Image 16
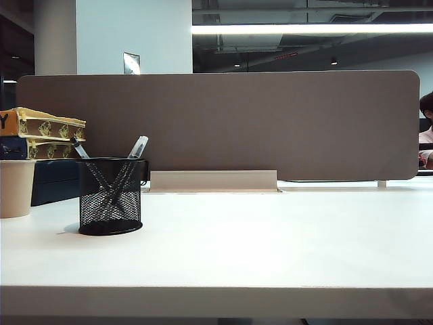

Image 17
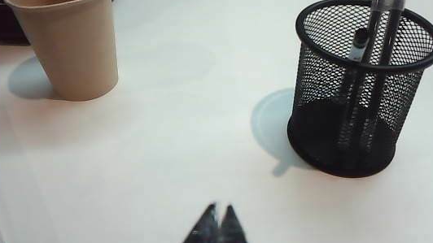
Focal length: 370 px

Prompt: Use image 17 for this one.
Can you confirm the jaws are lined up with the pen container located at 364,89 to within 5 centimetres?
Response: No.

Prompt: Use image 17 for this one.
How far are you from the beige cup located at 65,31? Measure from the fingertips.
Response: 22.9 centimetres in a straight line.

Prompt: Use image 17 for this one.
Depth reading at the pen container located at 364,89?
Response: It's about 21.7 centimetres away.

